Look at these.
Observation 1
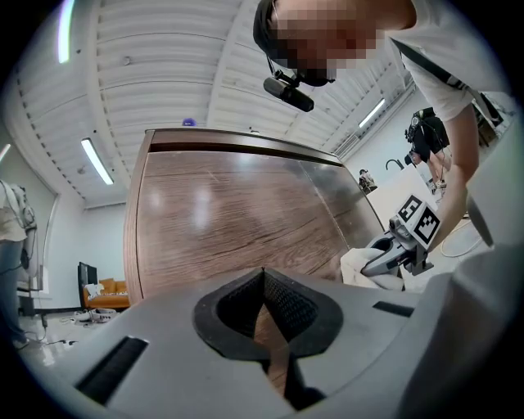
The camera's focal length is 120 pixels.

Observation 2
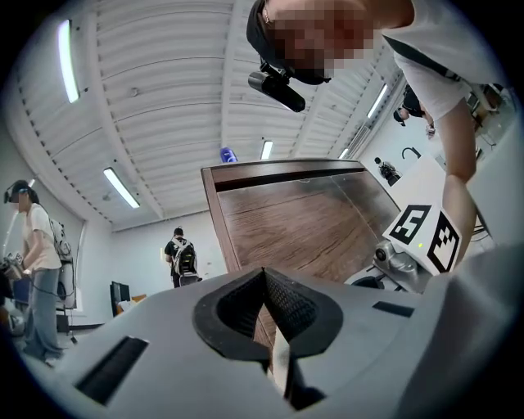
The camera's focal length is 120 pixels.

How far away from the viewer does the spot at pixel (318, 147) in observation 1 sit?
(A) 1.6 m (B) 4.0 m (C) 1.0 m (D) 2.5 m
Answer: (B)
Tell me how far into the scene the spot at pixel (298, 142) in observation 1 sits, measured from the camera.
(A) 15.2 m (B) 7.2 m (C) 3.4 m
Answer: (C)
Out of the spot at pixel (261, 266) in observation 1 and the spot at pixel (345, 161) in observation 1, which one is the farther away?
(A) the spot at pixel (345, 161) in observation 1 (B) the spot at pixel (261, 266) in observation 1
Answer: (A)
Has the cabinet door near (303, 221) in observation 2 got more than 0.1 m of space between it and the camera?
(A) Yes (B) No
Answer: (A)
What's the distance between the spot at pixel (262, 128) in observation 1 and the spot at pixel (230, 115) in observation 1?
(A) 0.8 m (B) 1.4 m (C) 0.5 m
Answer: (A)
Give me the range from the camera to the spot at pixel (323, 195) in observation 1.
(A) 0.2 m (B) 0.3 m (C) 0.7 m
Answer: (B)
